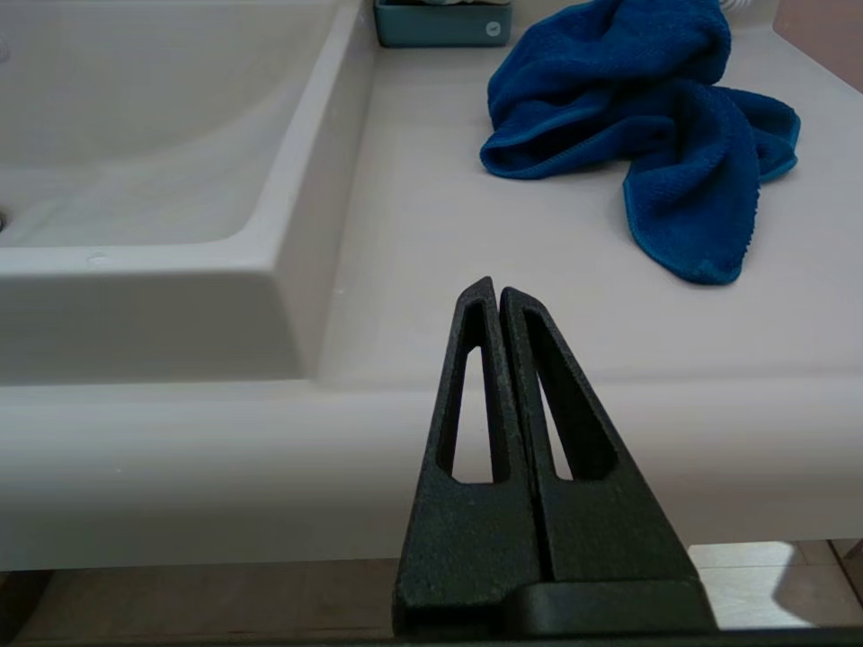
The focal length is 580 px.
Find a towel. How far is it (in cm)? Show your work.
Pixel: (646, 116)
Endpoints: (520, 40), (773, 180)
Span in pixels = √((773 − 520)² + (180 − 40)²) = 289 px
Actual span ≈ 17.5 cm
Distance from the camera = focal length × actual span ÷ span in pixels = 580 × 17.5 ÷ 289 = 35.1 cm
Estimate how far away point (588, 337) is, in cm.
25.0
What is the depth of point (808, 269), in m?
0.282
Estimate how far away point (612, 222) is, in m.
0.314
